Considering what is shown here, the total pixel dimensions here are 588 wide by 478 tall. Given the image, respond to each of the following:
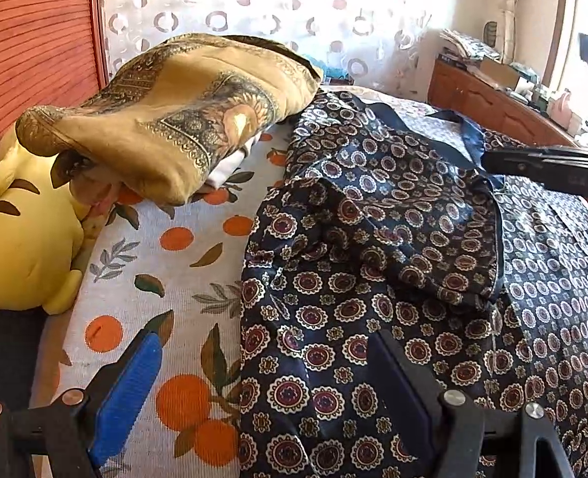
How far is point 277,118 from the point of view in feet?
0.768

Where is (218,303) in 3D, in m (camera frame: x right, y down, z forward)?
(-0.037, 0.032, 0.147)

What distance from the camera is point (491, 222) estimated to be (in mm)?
215

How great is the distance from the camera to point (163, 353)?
0.124 metres

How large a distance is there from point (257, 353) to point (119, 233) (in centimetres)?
11.7

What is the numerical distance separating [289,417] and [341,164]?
19.2cm

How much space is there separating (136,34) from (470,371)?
7.077 feet

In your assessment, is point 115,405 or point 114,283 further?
point 114,283

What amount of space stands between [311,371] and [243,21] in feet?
6.641

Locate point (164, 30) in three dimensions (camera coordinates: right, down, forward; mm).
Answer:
(-757, -1311, 1472)

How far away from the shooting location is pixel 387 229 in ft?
0.651

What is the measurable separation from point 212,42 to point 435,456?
0.353 metres

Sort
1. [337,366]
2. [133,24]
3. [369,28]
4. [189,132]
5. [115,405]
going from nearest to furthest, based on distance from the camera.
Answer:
[115,405], [337,366], [189,132], [133,24], [369,28]

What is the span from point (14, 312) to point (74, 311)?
0.344 metres

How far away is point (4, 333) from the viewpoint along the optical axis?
0.905 ft

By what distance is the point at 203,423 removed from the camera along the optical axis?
4.11 inches

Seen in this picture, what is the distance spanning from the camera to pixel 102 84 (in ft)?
2.854

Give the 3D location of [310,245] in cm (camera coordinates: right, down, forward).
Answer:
(1.0, 0.3, 18.2)

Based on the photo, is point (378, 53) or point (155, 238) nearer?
point (155, 238)

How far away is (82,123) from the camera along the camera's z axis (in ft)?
0.492

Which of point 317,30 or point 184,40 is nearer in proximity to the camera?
point 184,40

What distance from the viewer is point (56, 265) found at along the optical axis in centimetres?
35.2

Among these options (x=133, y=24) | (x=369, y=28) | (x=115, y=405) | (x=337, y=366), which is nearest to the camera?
(x=115, y=405)
